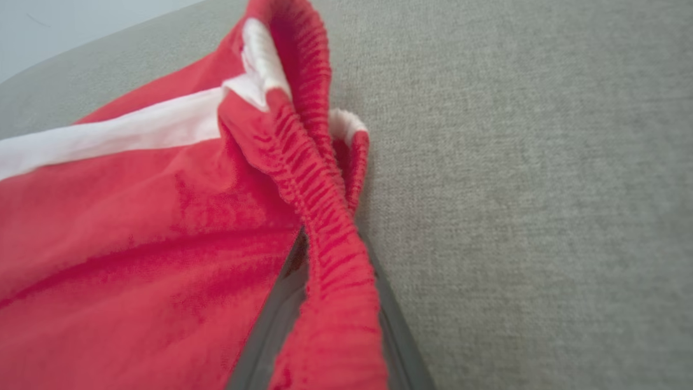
Okay, the spot at <667, 203> versus the spot at <30, 153>: which one's closer to the camera? Tell me briefly.
the spot at <667, 203>
Say the depth of the spot at <366, 95>. [inches] A rough figure will do. Tell me briefly.
Estimated at 5 inches.
From where this photo was taken, how far away is the spot at <104, 0>, in inches? A rough figure will do. Tell me briefly.
Maybe 21 inches.
which is nearer, the spot at <129, 137> or the spot at <668, 242>
Tell me briefly.
the spot at <668, 242>
At what distance from the camera does the spot at <625, 291> appear, in inches? A rough figure will do. Tell me briefly.
Looks like 3 inches.
